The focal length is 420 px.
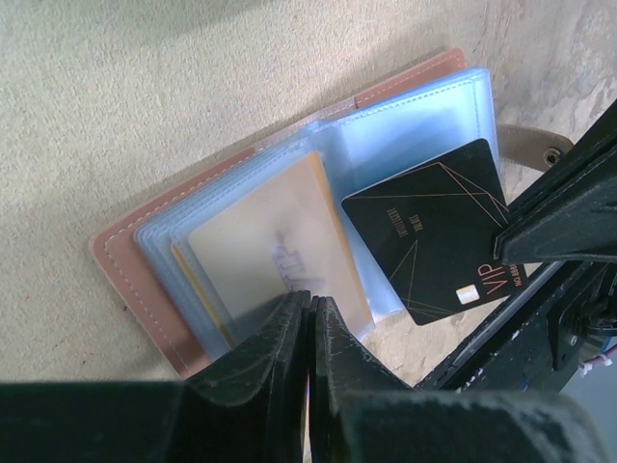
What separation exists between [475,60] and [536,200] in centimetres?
8.4

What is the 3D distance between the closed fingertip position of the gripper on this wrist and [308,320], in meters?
0.021

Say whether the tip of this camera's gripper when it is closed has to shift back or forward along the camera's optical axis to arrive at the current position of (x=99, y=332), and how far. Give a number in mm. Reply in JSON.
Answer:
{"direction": "back", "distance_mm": 19}

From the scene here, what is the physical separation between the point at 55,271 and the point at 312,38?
0.356ft

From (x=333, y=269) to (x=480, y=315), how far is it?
0.507 feet

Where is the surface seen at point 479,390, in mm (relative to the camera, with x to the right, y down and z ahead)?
(122, 113, 285)

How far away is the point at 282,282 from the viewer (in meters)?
0.145

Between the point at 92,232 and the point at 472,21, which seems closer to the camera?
the point at 92,232

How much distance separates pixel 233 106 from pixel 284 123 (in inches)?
0.78

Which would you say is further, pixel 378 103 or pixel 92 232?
pixel 378 103

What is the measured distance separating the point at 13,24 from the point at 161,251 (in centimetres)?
6.4

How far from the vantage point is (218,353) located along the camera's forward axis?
0.453ft

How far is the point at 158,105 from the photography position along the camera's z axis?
12.2cm

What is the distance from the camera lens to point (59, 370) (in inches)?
4.94

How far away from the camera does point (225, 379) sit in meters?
0.075

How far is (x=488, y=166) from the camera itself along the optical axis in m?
0.139

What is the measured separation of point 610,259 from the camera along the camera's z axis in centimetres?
15.0

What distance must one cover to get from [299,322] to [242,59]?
0.272 feet

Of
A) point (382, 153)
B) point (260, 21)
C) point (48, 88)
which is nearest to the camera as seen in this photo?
point (48, 88)

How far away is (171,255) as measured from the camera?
12.3 cm

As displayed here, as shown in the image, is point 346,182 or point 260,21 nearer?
point 260,21

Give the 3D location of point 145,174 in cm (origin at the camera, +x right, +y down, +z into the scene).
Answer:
(-4.8, -1.7, 12.5)

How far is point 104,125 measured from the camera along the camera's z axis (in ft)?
0.378

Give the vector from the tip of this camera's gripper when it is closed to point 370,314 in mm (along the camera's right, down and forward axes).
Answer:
(27, 11, 32)

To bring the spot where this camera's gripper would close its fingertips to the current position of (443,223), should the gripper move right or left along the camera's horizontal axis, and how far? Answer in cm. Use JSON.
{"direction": "right", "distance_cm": 5.0}

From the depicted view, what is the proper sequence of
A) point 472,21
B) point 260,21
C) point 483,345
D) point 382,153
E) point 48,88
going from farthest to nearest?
point 483,345
point 472,21
point 382,153
point 260,21
point 48,88

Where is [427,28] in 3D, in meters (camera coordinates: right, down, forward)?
(0.050, -0.085, 0.172)
